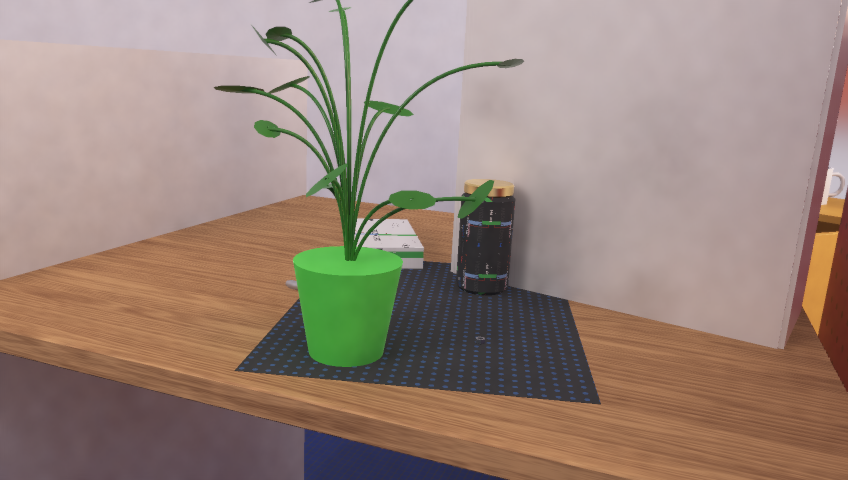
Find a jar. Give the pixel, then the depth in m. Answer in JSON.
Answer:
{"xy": [486, 240], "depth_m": 0.903}

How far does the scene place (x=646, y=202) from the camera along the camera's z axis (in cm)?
84.5

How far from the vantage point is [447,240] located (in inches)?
48.28

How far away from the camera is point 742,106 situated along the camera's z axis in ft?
2.514

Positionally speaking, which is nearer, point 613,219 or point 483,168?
point 613,219

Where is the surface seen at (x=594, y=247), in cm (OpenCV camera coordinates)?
(22.3, 1.0, 89.3)

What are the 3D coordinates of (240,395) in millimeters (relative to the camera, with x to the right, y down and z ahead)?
(-171, 145, 636)

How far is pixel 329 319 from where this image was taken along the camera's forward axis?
0.663 metres

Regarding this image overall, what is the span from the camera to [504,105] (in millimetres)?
931

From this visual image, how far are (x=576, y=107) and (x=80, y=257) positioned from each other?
742mm

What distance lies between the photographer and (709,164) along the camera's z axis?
796mm

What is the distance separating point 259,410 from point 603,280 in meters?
0.479

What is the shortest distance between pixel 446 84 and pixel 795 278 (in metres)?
3.917

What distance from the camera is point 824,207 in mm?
1623

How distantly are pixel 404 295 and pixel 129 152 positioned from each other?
0.511 meters

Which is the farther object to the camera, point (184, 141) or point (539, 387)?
point (184, 141)

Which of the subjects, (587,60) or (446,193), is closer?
(587,60)

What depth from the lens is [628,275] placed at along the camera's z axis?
34.39 inches
